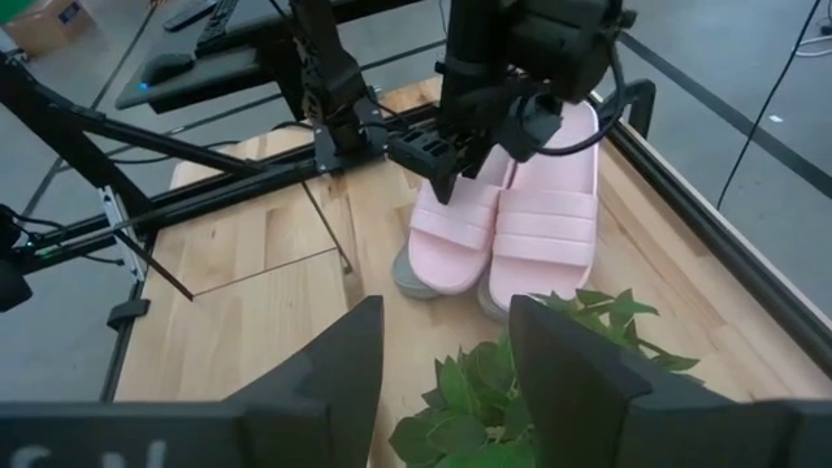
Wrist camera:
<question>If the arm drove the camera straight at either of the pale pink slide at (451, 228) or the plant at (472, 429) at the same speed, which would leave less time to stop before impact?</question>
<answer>the plant</answer>
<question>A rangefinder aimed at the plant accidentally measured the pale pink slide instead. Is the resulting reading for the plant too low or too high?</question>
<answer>too high</answer>
